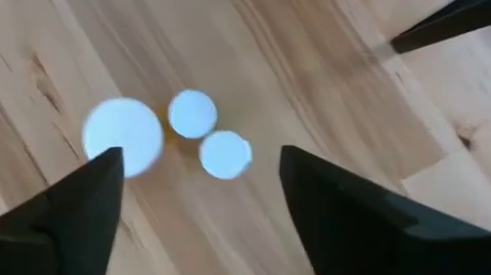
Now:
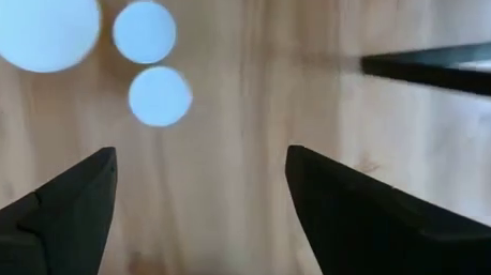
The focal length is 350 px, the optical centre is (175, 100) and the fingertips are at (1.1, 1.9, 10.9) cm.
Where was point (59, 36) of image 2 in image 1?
[136, 144]
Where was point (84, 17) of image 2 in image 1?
[146, 125]
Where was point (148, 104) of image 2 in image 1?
[218, 163]
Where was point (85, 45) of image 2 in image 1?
[156, 143]
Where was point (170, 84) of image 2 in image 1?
[227, 142]
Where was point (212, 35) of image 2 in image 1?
[253, 90]
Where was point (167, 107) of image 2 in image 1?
[233, 159]
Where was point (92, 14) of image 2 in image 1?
[152, 120]
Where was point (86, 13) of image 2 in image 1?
[147, 121]
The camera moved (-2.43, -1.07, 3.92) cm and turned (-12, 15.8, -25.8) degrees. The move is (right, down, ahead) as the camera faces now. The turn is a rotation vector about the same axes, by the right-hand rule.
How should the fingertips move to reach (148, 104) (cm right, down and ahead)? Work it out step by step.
Match in image 1: (218, 163)
Lens distortion: small
With the camera's turn undone = (218, 163) rotated by (12, -15.8, 25.8) degrees = (108, 82)
Disparity in x = 108 − 148 = -40 px
Pixels from centre = 108 − 175 = -67 px
Depth = (focal length × move right − pixels from centre × move ahead) ÷ disparity = (350 × (-2.43) − (-67) × 3.92) ÷ (-40) = (-850.5 − (-262.64)) ÷ (-40) = -587.86 ÷ (-40) = 14.7 cm
Right of the camera = (x − centre x) × depth ÷ focal length = (148 − 175) × 14.7 ÷ 350 = -1.1 cm
Down from the camera = (y − centre y) × depth ÷ focal length = (104 − 100) × 14.7 ÷ 350 = 0.2 cm
From the fingertips = (right, down, depth) − fingertips = (-1.1, 0.2, 14.7) − (1.1, 1.9, 10.9) = (-2.2, -1.7, 3.8) cm
Between the fingers? no
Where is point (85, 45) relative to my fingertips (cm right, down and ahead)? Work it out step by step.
Match in image 1: (156, 143)
Lens distortion: small
With the camera's turn undone = (156, 143) rotated by (12, -15.8, 25.8) degrees = (57, 36)
Disparity in x = 57 − 85 = -28 px
Pixels from centre = 57 − 175 = -118 px
Depth = (focal length × move right − pixels from centre × move ahead) ÷ disparity = (350 × (-2.43) − (-118) × 3.92) ÷ (-28) = (-850.5 − (-462.56)) ÷ (-28) = -387.94 ÷ (-28) = 13.9 cm
Right of the camera = (x − centre x) × depth ÷ focal length = (85 − 175) × 13.9 ÷ 350 = -3.6 cm
Down from the camera = (y − centre y) × depth ÷ focal length = (45 − 100) × 13.9 ÷ 350 = -2.2 cm
From the fingertips = (right, down, depth) − fingertips = (-3.6, -2.2, 13.9) − (1.1, 1.9, 10.9) = (-4.7, -4.1, 3.0) cm
Between the fingers? no
